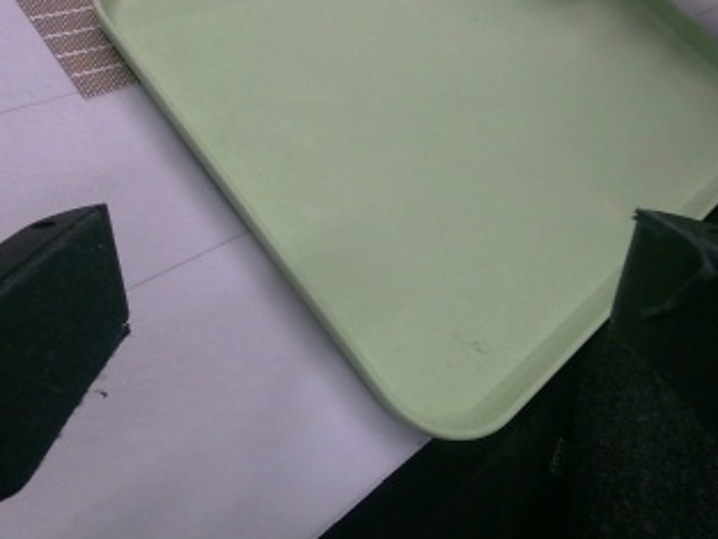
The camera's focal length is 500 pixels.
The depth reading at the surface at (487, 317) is 21.1 cm.
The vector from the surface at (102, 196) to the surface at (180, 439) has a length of 9.8 cm.
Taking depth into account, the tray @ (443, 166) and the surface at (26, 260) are 20.6 cm apart.
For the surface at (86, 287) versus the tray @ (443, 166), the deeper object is the tray @ (443, 166).
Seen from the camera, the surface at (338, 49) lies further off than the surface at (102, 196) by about 7.4 cm.
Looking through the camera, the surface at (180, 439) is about 15.5 cm away.
